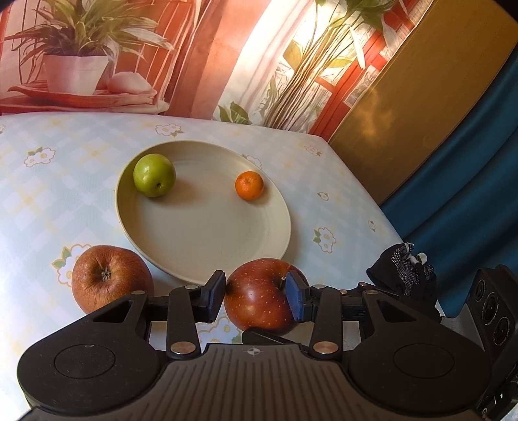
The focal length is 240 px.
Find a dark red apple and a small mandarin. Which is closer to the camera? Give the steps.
Dark red apple: at (260, 296), depth ≈ 14.1 cm
Small mandarin: at (249, 185), depth ≈ 28.8 cm
Comparison: 14.1 < 28.8
Answer: dark red apple
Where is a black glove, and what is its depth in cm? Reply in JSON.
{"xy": [399, 274], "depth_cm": 33.0}
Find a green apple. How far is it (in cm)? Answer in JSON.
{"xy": [154, 175], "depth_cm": 22.0}
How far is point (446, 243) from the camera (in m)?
0.544
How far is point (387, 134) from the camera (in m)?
0.642
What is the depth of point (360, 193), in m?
0.478
